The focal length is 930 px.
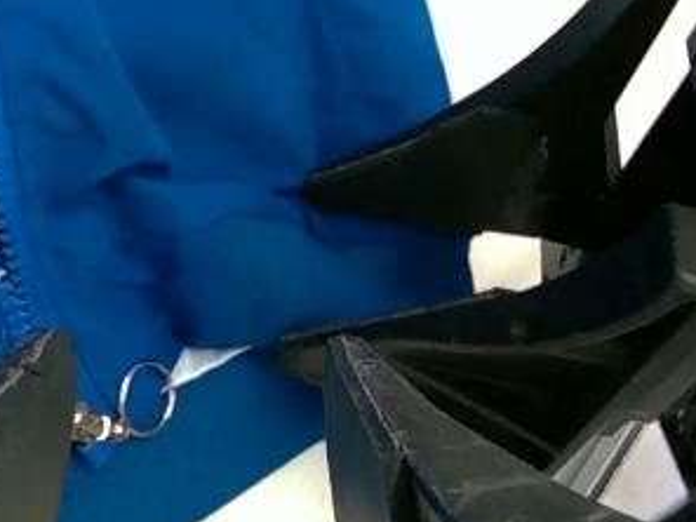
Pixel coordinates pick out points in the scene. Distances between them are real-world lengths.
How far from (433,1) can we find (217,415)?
177 mm

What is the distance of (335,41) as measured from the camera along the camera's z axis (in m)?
0.298

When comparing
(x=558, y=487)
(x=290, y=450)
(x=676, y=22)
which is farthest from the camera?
(x=676, y=22)

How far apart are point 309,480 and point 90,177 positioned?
11.9 centimetres

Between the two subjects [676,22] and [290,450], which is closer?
[290,450]

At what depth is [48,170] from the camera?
22.3cm

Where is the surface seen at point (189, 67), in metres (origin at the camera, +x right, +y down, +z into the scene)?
(-0.045, -0.055, 0.260)

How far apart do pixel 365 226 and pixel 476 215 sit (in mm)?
36

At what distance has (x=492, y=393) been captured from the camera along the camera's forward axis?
245mm

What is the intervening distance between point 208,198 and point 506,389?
96 millimetres

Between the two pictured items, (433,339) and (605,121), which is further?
(605,121)

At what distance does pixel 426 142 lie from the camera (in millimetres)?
277

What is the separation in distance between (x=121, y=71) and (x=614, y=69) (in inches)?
5.12

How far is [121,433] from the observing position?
240mm

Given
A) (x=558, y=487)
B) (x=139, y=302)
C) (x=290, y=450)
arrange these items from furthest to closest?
(x=290, y=450)
(x=139, y=302)
(x=558, y=487)

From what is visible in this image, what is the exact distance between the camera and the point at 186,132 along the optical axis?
26.4 centimetres

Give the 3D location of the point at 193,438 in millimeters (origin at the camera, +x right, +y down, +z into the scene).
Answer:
(-44, 50, 259)

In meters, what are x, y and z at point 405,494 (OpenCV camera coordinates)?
(0.005, 0.022, 0.088)

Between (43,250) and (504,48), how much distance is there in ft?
0.720

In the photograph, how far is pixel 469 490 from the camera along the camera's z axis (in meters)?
0.086

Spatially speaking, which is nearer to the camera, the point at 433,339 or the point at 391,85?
the point at 433,339

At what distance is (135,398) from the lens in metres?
0.245

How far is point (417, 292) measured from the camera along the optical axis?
321 mm
